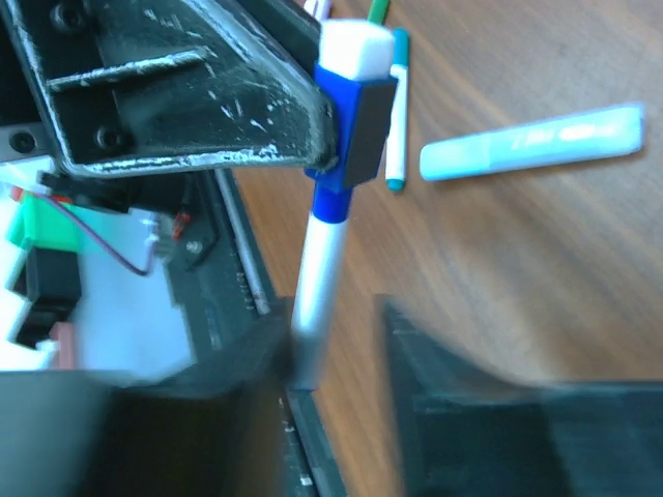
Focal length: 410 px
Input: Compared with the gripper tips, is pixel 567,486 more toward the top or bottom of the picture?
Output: Bottom.
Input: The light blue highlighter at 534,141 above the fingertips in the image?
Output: Yep.
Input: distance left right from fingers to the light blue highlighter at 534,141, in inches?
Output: Right 4.2 in.
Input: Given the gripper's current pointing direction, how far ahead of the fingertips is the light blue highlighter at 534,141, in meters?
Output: ~0.107 m.
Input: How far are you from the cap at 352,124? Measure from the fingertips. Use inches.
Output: ~3.3 in.
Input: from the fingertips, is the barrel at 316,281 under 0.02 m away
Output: Nope.
